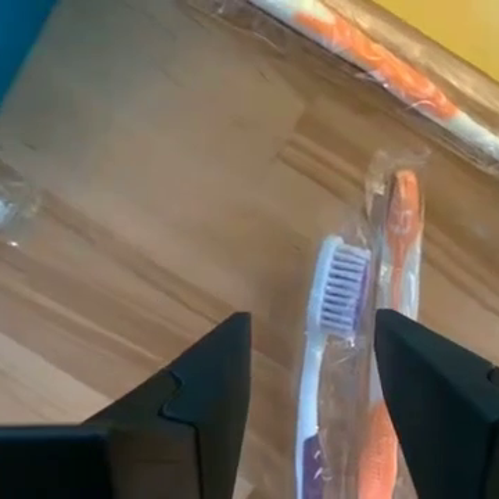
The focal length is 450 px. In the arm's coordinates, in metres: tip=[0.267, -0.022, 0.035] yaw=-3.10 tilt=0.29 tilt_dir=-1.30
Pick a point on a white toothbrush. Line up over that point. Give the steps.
White toothbrush: pixel (344, 261)
Where the gripper would land: (318, 294)
Offset right in the picture ≈ 0.008 m
Offset up in the picture ≈ 0.011 m
Picture right, in the arm's axes = (cos(yaw), sin(yaw)) = (cos(-3.10), sin(-3.10)) = (-0.999, -0.042)
Picture up, in the arm's axes = (-sin(yaw), cos(yaw)) = (0.042, -0.999)
Move = offset right × picture right + offset up × picture up = 0.008 × (-0.999, -0.042) + 0.011 × (0.042, -0.999) = (-0.008, -0.011) m
Target = tip + move = (0.267, -0.022) + (-0.008, -0.011) = (0.259, -0.033) m
Length of the move = √((-0.008)² + (-0.011)²) = 0.014 m
Lined up before the move (within 0.02 m)? 0.014 < 0.02, so yes
